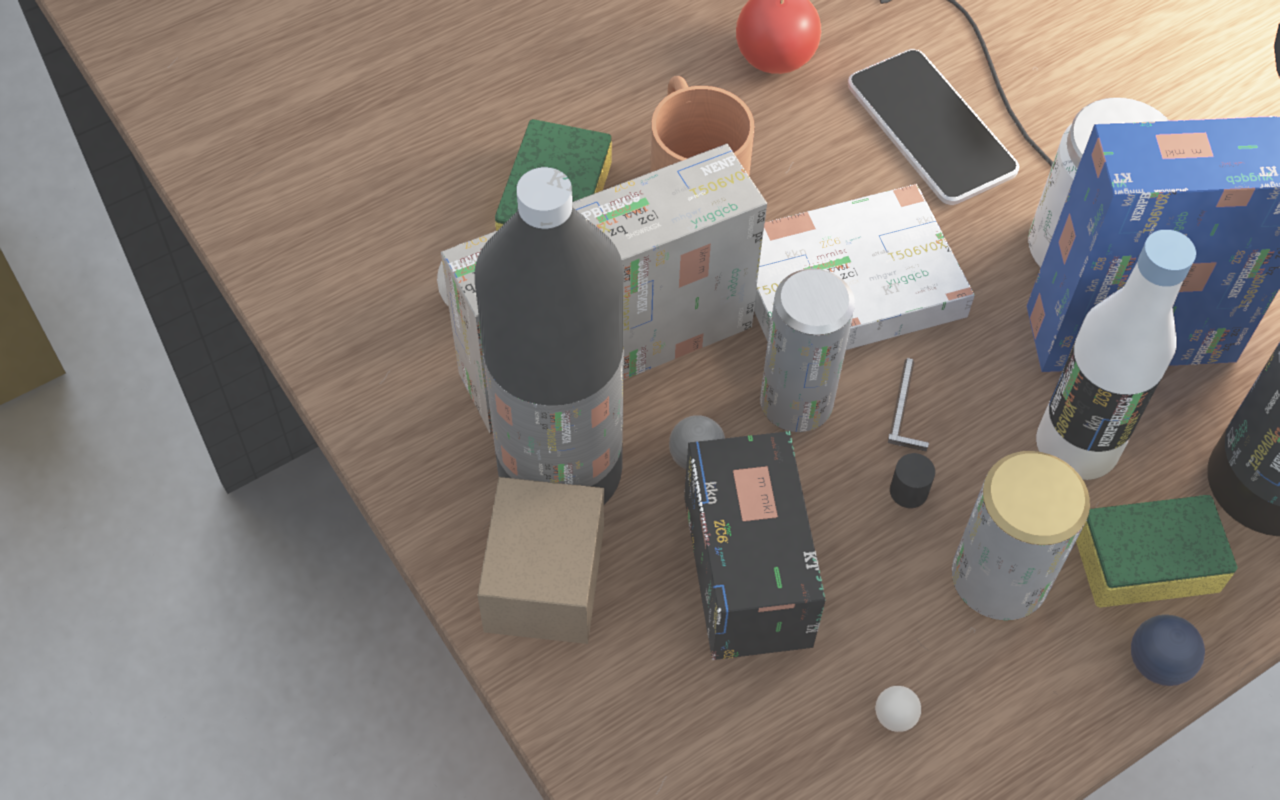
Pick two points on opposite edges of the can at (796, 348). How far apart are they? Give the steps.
Actual size ≈ 5.1 cm
Edge pixels: (768, 342), (843, 358)
Size in pixels = √((843 − 768)² + (358 − 342)²) = 77 px
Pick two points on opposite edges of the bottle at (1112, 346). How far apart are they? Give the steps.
Actual size ≈ 5.9 cm
Edge pixels: (1080, 330), (1164, 372)
Size in pixels = √((1164 − 1080)² + (372 − 330)²) = 94 px
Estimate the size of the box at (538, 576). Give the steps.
Actual size ≈ 10.3 cm
Edge pixels: (530, 637), (551, 483)
Size in pixels = √((551 − 530)² + (637 − 483)²) = 155 px
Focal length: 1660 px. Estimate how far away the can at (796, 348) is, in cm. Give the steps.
Distance from the camera = focal length × actual size ÷ size in pixels = 1660 × 5.1 ÷ 77 = 109.9 cm
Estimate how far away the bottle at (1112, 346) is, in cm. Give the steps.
Distance from the camera = focal length × actual size ÷ size in pixels = 1660 × 5.9 ÷ 94 = 104.2 cm
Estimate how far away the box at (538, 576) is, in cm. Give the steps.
Distance from the camera = focal length × actual size ÷ size in pixels = 1660 × 10.3 ÷ 155 = 110.3 cm
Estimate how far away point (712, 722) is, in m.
1.076
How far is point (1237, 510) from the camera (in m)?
1.149
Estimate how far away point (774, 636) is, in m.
1.077
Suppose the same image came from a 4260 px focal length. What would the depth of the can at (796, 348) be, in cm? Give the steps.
Distance from the camera = focal length × actual size ÷ size in pixels = 4260 × 5.1 ÷ 77 = 282.2 cm
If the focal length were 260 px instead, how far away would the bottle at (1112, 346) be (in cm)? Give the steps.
Distance from the camera = focal length × actual size ÷ size in pixels = 260 × 5.9 ÷ 94 = 16.3 cm
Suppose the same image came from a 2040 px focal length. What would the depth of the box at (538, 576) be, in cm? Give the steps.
Distance from the camera = focal length × actual size ÷ size in pixels = 2040 × 10.3 ÷ 155 = 135.6 cm
